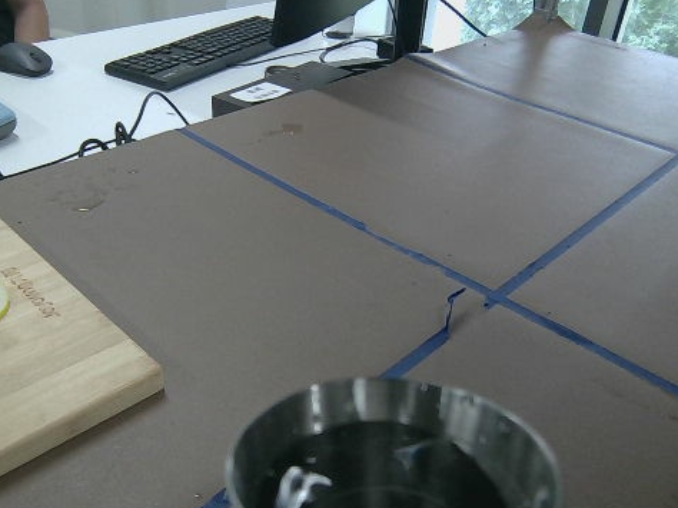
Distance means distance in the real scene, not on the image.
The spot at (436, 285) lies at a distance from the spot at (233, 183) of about 226 mm.
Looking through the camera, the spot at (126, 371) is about 381 mm away.
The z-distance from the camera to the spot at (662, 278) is 542 mm.
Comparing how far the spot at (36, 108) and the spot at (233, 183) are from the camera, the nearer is the spot at (233, 183).
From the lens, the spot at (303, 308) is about 472 mm away.
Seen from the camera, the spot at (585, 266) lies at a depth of 548 mm.
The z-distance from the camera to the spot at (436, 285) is 509 mm.
